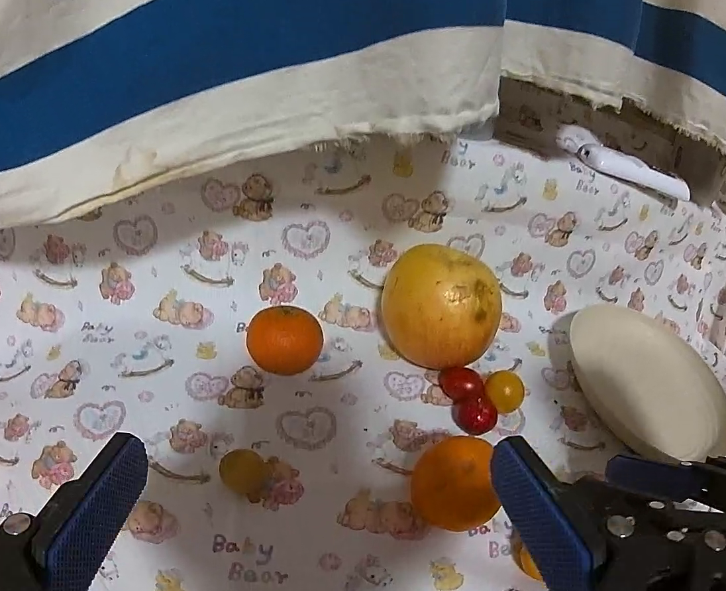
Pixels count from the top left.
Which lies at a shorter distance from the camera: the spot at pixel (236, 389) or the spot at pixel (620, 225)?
The spot at pixel (236, 389)

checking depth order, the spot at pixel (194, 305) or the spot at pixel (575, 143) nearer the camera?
The spot at pixel (194, 305)

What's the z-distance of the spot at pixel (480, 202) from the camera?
30.8cm

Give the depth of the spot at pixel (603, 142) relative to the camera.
40.5cm

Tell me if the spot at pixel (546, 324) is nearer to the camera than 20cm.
No

